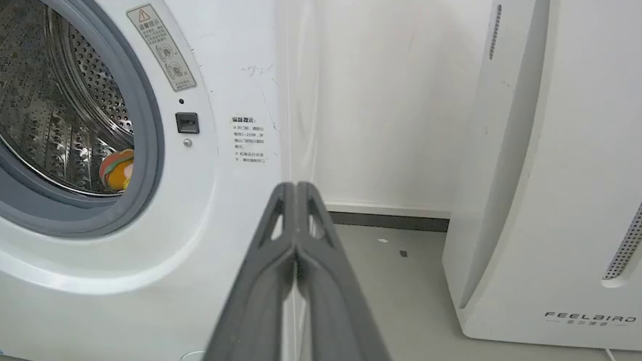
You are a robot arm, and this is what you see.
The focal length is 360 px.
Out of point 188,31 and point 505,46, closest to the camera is point 188,31.
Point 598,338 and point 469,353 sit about 21.7 centimeters from each other.
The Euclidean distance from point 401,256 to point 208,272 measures 59.3 centimeters.
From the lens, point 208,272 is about 42.9 centimeters away.
